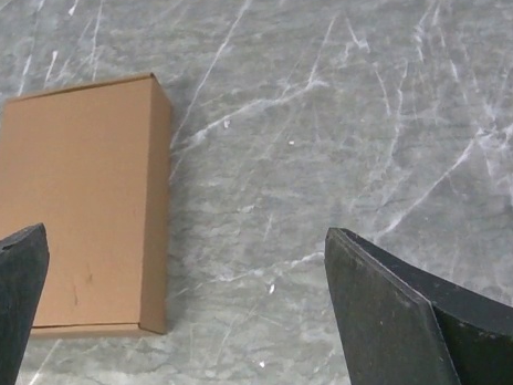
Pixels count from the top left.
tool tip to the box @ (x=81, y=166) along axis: 240 mm
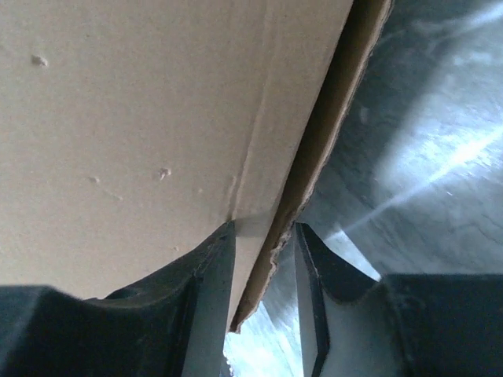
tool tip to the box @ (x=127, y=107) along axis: 8 mm
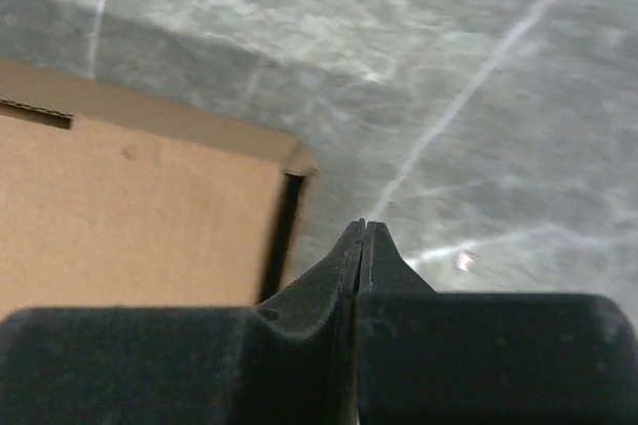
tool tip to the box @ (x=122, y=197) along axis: 25 mm
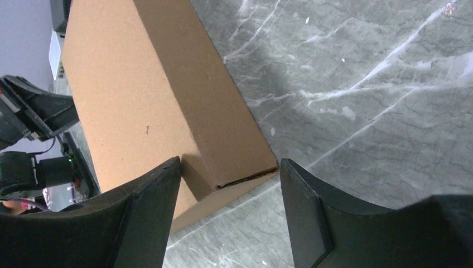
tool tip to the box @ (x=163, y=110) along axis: 29 mm
